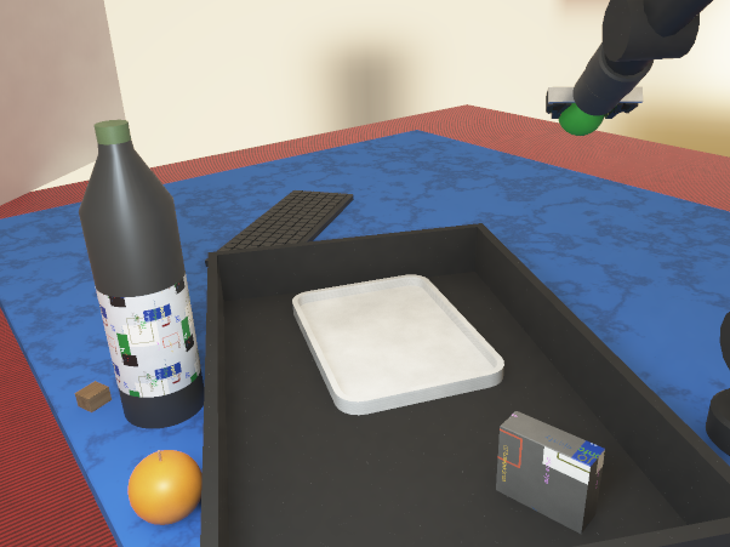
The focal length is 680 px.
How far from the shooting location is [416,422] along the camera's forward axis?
69.8 cm

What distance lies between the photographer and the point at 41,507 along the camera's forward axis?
189.9 cm

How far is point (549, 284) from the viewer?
98.2 cm

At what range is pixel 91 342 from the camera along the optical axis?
87.4 centimetres

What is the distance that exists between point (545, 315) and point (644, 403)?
202 millimetres

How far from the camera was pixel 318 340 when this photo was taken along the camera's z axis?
849mm

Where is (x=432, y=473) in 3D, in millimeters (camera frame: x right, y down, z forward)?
(63, 186, 629)

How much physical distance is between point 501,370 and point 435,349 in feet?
0.312

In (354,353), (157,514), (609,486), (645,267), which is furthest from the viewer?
(645,267)

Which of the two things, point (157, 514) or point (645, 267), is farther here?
point (645, 267)

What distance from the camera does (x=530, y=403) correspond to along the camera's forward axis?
722mm

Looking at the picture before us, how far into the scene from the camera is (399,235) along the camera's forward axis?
3.194ft

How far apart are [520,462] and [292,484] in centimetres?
20.7

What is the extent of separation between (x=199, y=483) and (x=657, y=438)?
0.399 metres

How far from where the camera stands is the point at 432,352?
815 mm

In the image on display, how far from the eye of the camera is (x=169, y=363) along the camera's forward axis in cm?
68.3

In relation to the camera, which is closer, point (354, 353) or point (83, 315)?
point (354, 353)

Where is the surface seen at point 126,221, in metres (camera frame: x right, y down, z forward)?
(-0.216, -0.047, 0.611)

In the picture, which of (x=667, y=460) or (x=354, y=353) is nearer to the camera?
(x=667, y=460)

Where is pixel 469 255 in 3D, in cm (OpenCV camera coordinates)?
(15.6, -2.7, 100.9)

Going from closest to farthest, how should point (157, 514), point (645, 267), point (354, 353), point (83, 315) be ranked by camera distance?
point (157, 514)
point (354, 353)
point (83, 315)
point (645, 267)

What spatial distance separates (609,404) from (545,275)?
36.2 cm

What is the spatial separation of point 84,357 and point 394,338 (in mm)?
389
